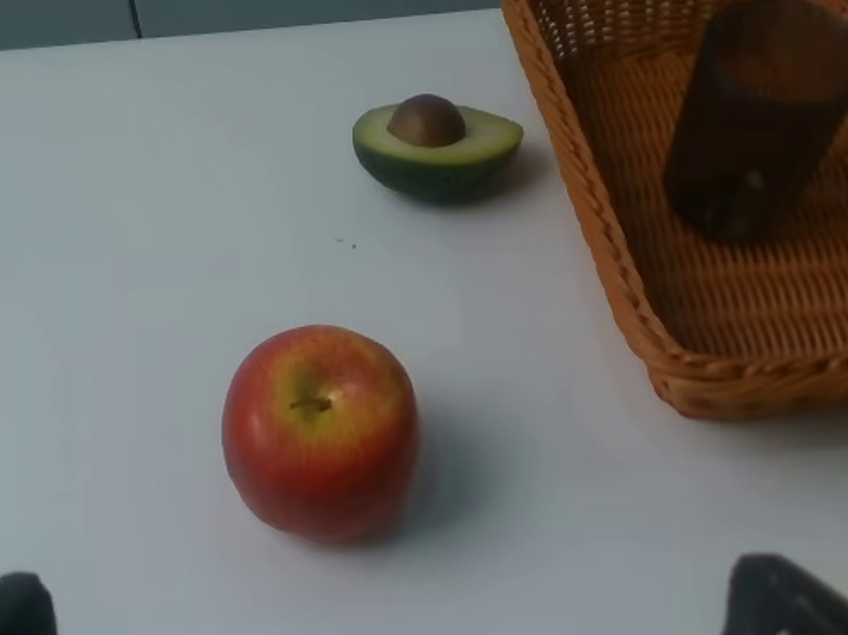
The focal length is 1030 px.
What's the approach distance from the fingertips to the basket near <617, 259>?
Only counting the approach direction, the basket near <617, 259> is forward of the fingertip plane by 30.4cm.
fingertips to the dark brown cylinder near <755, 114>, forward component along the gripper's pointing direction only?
Along where the gripper points, the separation between its tips and the dark brown cylinder near <755, 114> is 33.3cm.
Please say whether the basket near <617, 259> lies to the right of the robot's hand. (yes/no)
Yes.
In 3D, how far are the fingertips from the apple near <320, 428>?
The gap between the jaw tips and the apple near <320, 428> is about 25.3cm.
